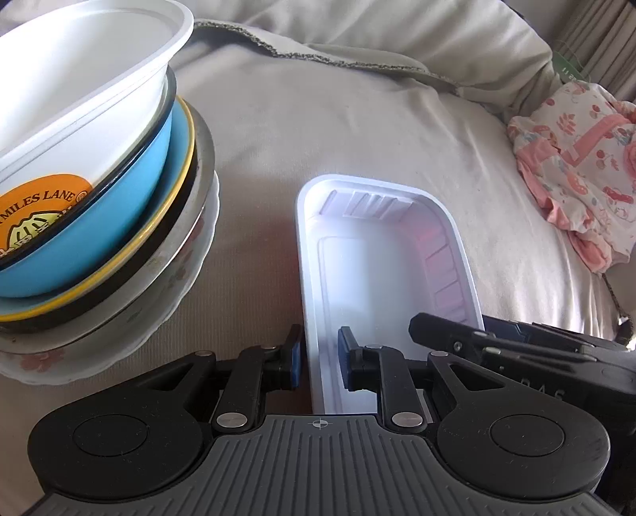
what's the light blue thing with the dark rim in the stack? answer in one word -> bowl
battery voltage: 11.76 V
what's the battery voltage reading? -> 11.76 V
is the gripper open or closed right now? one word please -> open
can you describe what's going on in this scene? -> a black gripper is reaching over a couch-like surface covered in beige fabric, with its fingers at the near end of a white plastic tray. on the left there's a stack of bowls and plates in different colours, with a white container on top. a pink and white patterned cloth lies crumpled in the upper right.
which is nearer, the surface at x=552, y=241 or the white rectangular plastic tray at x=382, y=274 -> the white rectangular plastic tray at x=382, y=274
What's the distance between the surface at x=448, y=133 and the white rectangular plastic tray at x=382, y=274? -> 26.8 cm
